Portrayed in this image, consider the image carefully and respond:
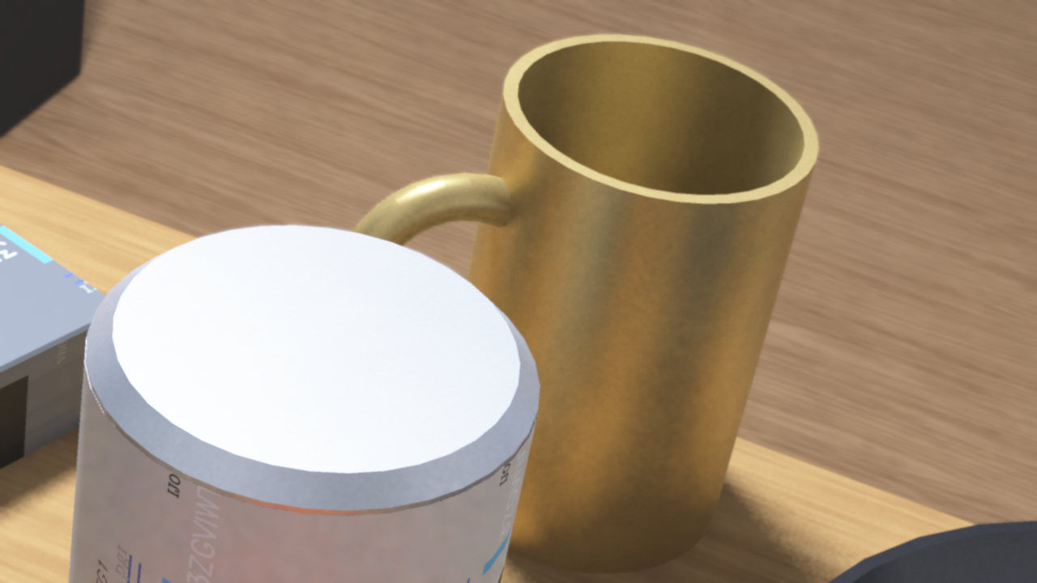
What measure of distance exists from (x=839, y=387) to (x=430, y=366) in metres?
1.699

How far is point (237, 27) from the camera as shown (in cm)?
238.5

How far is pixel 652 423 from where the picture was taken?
471 millimetres

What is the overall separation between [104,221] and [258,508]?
9.95 inches

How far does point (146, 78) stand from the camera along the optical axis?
2268 millimetres

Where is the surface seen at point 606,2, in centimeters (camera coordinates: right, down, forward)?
(10.1, -33.4, 258.0)

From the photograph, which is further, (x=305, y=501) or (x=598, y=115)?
(x=598, y=115)

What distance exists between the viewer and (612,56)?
49.1 centimetres

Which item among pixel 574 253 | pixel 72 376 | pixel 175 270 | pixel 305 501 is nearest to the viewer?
pixel 305 501

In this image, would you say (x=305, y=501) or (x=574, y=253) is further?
(x=574, y=253)

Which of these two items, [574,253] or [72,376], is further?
[72,376]

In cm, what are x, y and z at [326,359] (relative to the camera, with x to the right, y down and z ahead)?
(-3.1, 1.1, 35.8)

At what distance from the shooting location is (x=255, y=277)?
0.374 m

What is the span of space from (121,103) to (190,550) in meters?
1.923

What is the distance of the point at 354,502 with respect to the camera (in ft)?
1.102

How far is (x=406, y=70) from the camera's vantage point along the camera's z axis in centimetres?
237.1

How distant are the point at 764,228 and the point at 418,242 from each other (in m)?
1.663

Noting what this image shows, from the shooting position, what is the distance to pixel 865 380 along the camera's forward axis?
2.048 metres

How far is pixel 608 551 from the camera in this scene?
491mm

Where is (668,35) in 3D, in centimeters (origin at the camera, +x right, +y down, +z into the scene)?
(17.0, -29.1, 253.9)

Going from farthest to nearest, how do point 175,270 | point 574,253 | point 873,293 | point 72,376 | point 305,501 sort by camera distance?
point 873,293, point 72,376, point 574,253, point 175,270, point 305,501

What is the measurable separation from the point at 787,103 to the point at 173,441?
18.9 cm

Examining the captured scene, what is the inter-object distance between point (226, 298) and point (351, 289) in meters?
0.021
